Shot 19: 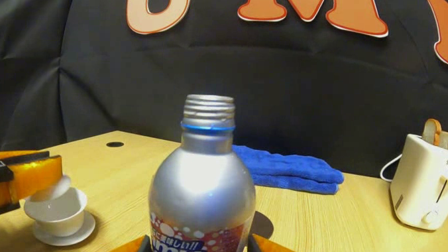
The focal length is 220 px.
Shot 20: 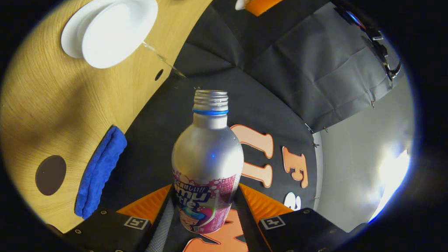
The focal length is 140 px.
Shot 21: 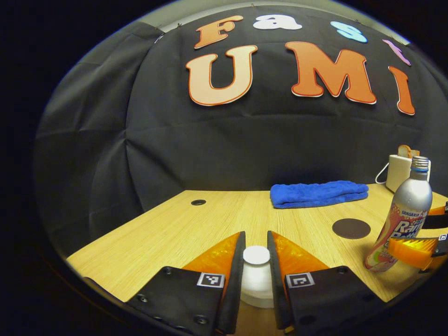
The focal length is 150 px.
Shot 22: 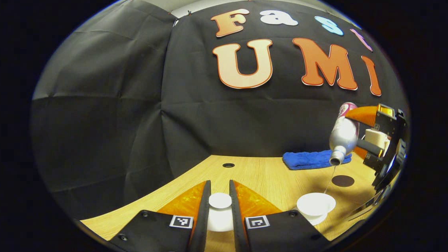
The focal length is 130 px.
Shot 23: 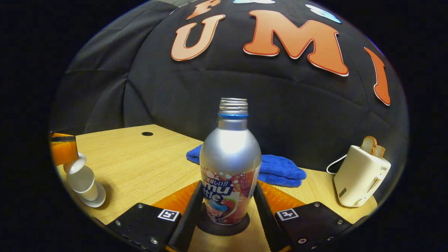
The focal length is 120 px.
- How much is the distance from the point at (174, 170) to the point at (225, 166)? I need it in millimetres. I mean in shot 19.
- approximately 25 mm
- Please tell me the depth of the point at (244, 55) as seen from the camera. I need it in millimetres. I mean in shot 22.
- approximately 597 mm
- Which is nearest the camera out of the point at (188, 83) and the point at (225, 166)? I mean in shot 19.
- the point at (225, 166)
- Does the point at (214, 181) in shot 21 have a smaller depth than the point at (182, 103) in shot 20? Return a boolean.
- false
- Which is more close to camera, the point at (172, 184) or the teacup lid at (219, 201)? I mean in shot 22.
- the teacup lid at (219, 201)
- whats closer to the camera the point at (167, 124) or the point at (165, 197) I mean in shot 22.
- the point at (165, 197)
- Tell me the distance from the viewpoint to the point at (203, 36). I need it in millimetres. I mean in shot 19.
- approximately 493 mm
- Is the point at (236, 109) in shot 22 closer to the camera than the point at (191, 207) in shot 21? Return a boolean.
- false
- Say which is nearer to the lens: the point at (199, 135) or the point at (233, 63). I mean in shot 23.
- the point at (233, 63)
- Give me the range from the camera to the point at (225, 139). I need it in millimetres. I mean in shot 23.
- approximately 98 mm
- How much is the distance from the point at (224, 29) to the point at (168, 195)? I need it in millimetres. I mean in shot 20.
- approximately 905 mm
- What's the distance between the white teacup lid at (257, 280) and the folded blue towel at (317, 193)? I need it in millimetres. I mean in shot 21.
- approximately 481 mm
